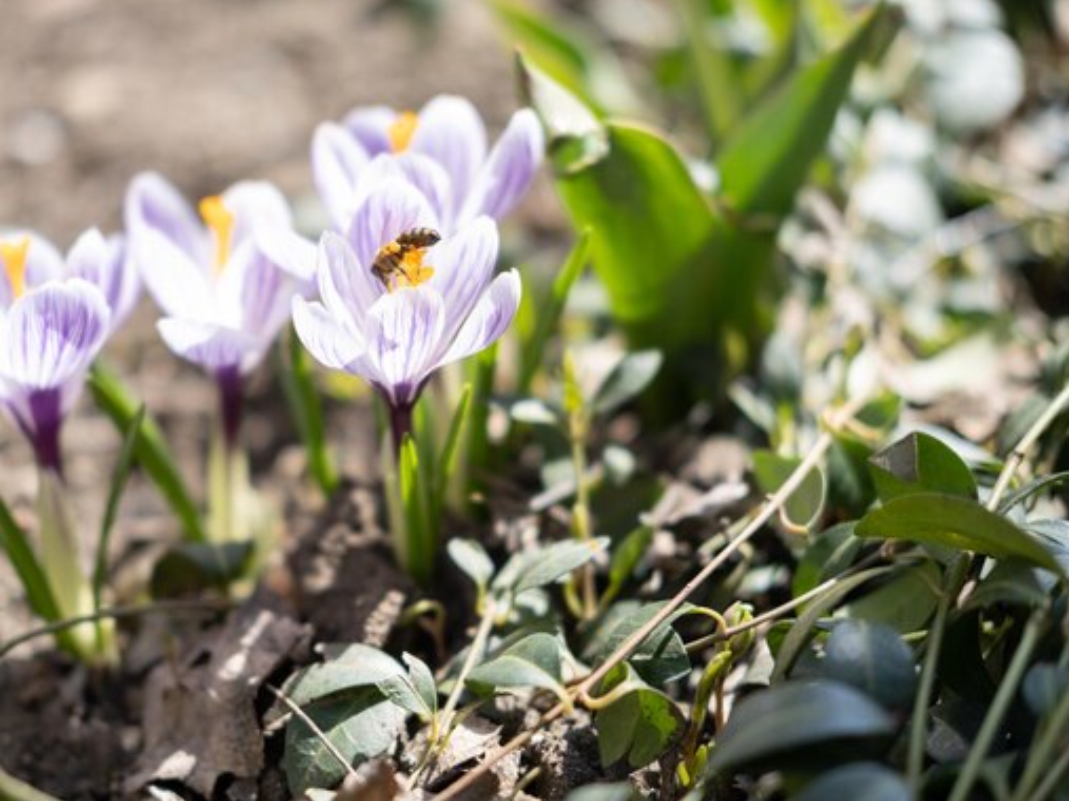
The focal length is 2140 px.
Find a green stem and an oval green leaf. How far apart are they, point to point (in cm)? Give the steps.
Green stem: at (930, 673), depth ~ 34.9 cm
Oval green leaf: at (954, 528), depth ~ 36.2 cm
Gap across the image ~ 2.4 cm
Depth gap = 36.2 - 34.9 = 1.3 cm
Distance = sqrt(gap across the image**2 + depth gap**2) = sqrt(2.4**2 + 1.3**2) = 2.7 cm
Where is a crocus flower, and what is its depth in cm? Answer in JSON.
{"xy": [218, 275], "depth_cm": 42.0}
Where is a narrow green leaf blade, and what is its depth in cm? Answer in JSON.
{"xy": [791, 127], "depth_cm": 45.9}
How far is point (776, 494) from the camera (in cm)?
40.8
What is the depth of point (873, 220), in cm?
51.5
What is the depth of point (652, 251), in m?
0.457
